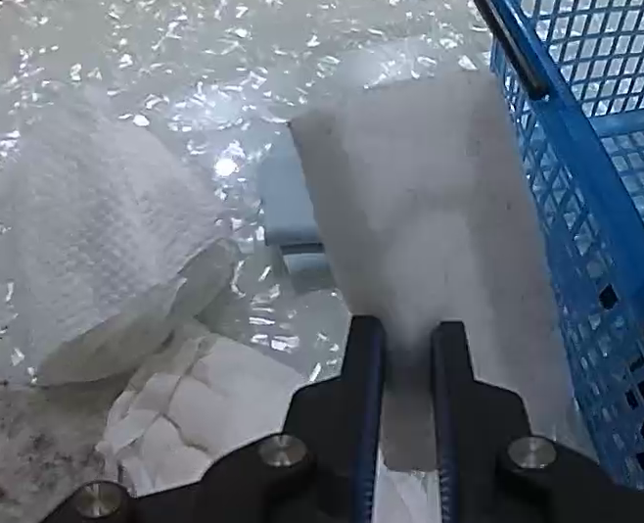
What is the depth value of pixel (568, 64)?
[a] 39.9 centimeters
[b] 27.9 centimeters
b
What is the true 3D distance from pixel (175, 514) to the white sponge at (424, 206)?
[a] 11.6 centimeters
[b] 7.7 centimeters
b
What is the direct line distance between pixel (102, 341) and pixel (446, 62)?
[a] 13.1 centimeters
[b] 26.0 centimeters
b
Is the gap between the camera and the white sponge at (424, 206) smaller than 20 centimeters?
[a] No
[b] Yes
b
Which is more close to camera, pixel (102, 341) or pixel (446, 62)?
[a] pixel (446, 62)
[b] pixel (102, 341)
b
